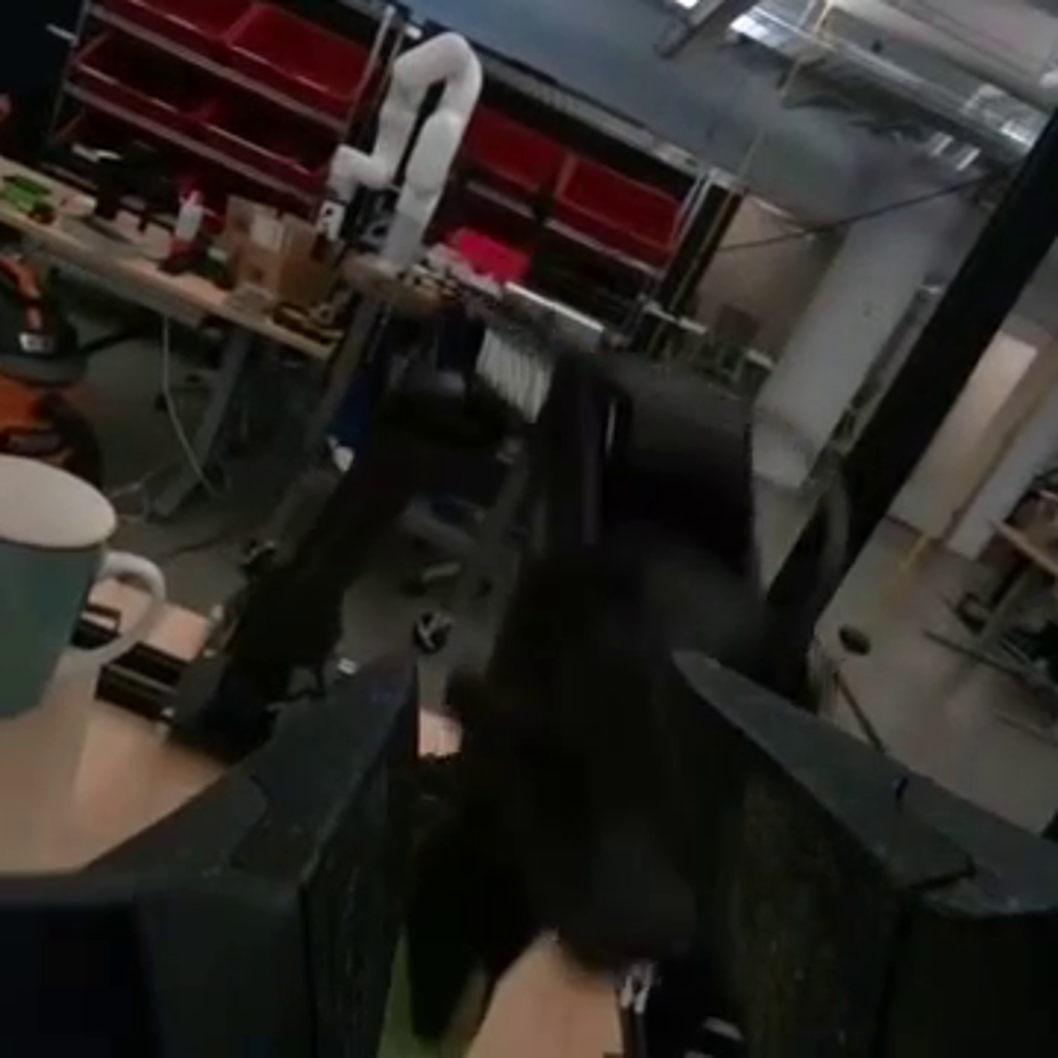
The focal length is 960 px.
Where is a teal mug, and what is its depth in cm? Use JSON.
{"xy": [13, 559], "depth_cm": 46.8}
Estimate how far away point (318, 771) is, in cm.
7.5
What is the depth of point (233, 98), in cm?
411.2
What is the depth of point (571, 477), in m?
0.329
